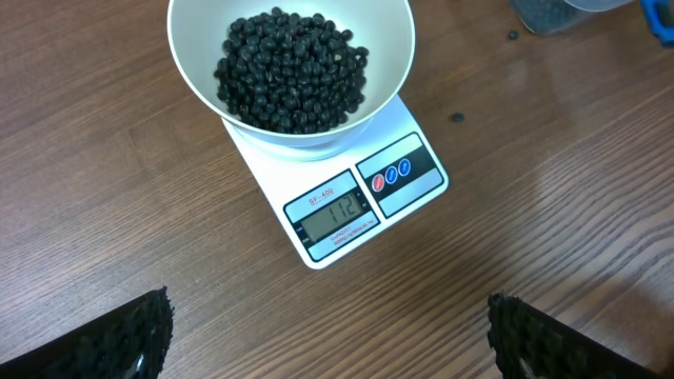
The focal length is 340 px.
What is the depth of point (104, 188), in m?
0.291
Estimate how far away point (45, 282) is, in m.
0.271
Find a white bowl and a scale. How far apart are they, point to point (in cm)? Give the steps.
White bowl: at (377, 19), depth: about 27.6 cm
Scale: at (342, 187), depth: about 29.6 cm
Difference across the image: about 14.0 cm
Depth difference = 29.6 - 27.6 = 2.0 cm
Total distance = sqrt(difference across the image^2 + depth difference^2) = sqrt(14.0^2 + 2.0^2) = 14.1 cm
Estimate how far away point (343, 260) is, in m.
0.305
